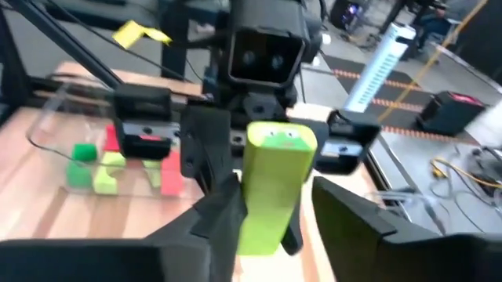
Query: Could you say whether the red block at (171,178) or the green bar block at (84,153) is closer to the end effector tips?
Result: the red block
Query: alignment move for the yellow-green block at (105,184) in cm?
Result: left by 23.5 cm / down by 13.6 cm
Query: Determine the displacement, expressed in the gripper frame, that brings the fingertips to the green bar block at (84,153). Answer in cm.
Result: left by 28.2 cm / down by 10.1 cm / forward by 26.8 cm
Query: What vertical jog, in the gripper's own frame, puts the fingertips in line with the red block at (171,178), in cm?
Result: down by 14.4 cm
